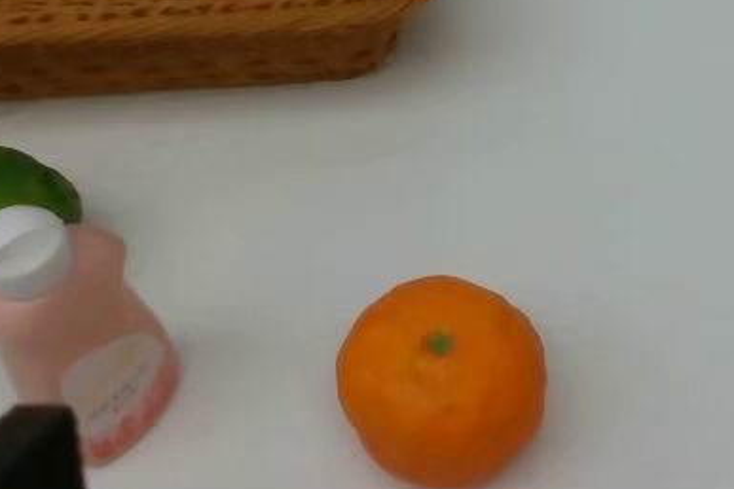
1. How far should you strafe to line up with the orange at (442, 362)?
left by 0.2 centimetres
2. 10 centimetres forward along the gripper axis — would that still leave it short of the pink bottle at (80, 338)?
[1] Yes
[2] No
1
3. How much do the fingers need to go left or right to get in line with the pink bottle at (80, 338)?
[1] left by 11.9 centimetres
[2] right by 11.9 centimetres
1
